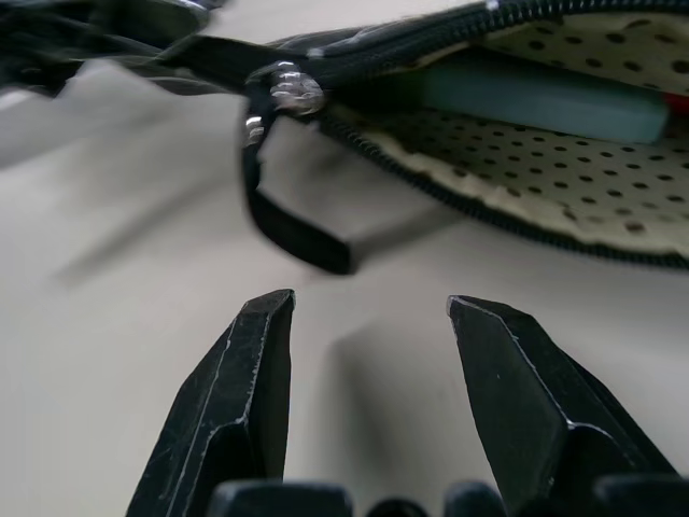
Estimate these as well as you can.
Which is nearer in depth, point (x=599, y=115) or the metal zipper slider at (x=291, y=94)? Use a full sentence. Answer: Comparing how far point (x=599, y=115) and the metal zipper slider at (x=291, y=94) are from the camera, the nearer is the metal zipper slider at (x=291, y=94).
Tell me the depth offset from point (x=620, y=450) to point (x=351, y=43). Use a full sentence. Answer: From the viewpoint, point (x=351, y=43) is farther than point (x=620, y=450) by approximately 4.9cm.
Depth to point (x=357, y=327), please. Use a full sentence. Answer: The z-distance from the camera to point (x=357, y=327) is 12.7cm.
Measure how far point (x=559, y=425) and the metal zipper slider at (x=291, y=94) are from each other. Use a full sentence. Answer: The distance from point (x=559, y=425) to the metal zipper slider at (x=291, y=94) is 9.0cm.
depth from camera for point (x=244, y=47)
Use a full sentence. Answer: Measured from the camera, point (x=244, y=47) is 11.5cm away.
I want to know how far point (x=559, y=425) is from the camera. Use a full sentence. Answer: By my estimate, point (x=559, y=425) is 6.0cm from the camera.
